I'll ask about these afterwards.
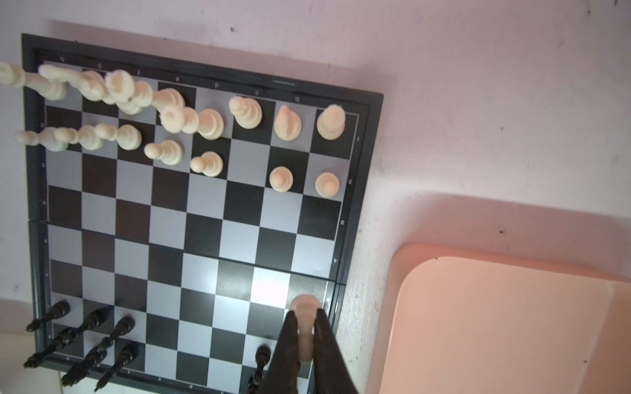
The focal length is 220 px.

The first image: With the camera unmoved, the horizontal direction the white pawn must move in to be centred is right.
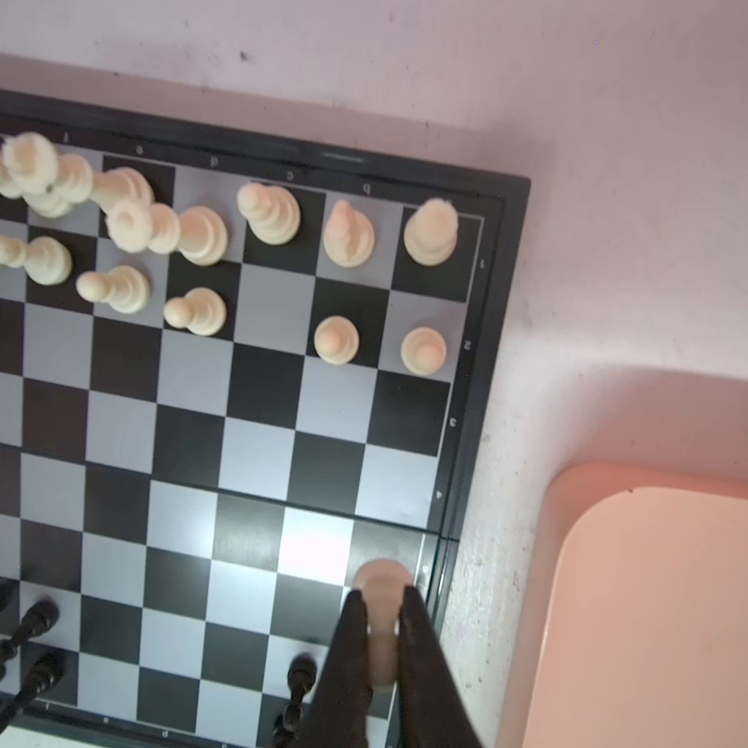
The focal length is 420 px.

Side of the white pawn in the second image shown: left.
